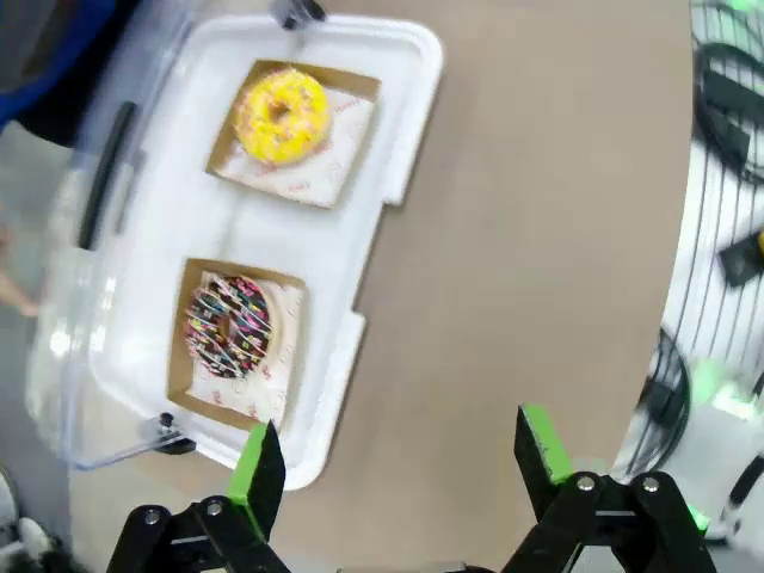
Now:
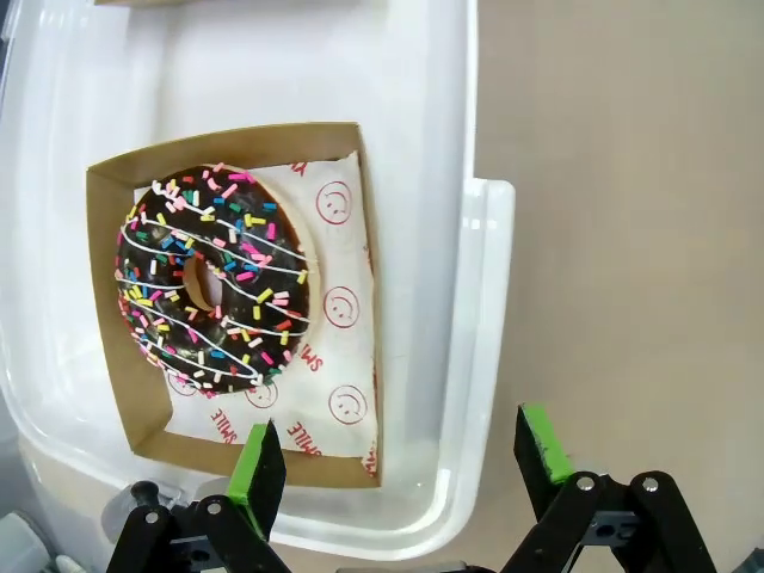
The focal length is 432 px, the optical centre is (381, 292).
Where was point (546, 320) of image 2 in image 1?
[378, 386]
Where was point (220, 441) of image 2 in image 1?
[212, 403]
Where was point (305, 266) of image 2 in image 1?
[271, 332]
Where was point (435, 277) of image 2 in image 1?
[327, 351]
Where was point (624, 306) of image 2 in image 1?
[422, 389]
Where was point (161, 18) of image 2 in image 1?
[235, 183]
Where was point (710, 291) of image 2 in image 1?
[481, 395]
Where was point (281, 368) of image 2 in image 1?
[250, 372]
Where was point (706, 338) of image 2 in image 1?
[475, 421]
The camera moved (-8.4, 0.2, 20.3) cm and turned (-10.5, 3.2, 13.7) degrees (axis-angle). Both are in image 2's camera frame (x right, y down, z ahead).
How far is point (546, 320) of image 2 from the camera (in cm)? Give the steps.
In image 1: (378, 386)
Lens distortion: too large to triangulate
Depth by eye: about 18.1 cm
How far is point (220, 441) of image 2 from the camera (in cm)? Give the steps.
In image 1: (212, 403)
Lens distortion: too large to triangulate
Depth by eye: about 19.8 cm
